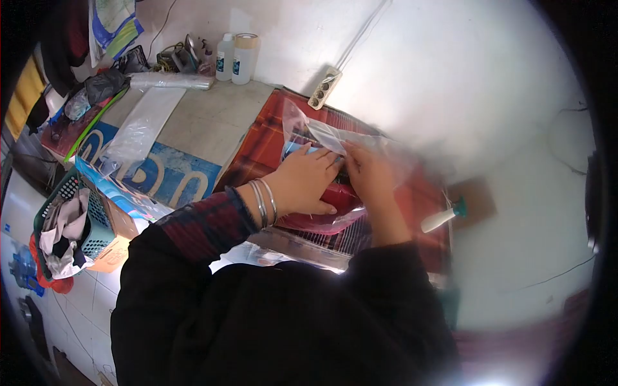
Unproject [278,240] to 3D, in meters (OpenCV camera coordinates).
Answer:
(-0.054, 0.110, 0.550)

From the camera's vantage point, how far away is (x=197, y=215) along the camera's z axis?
0.231 metres

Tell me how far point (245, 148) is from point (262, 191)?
1.329 ft

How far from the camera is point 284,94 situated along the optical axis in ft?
2.509

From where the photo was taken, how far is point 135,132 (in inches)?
18.93

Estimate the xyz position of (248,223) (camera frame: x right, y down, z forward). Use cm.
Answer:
(-6.4, 2.8, 25.4)

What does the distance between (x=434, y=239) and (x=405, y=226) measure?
55.1 centimetres

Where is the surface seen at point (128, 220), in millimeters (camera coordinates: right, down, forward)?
(-1097, 125, 925)

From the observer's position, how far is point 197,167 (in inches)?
21.91

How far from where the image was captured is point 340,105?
2.682ft

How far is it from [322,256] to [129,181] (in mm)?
674

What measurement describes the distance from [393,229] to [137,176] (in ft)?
2.324

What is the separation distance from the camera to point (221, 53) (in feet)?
1.970

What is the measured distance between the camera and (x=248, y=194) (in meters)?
0.254

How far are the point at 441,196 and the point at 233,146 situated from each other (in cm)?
99.8

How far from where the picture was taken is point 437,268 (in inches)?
27.13

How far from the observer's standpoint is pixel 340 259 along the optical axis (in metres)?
0.567

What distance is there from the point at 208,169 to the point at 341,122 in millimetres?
591
